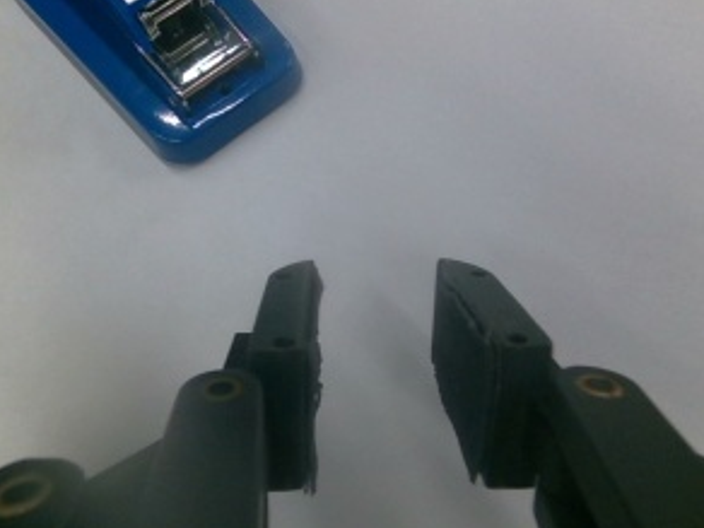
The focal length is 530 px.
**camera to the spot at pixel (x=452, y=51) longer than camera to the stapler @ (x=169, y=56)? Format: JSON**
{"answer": true}

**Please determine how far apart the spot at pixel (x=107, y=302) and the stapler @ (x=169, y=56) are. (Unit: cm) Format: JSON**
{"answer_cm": 6.8}

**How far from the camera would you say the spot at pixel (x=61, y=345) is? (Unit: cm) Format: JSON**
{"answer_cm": 13.3}

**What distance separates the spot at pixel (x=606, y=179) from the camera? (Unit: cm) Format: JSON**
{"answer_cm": 14.7}

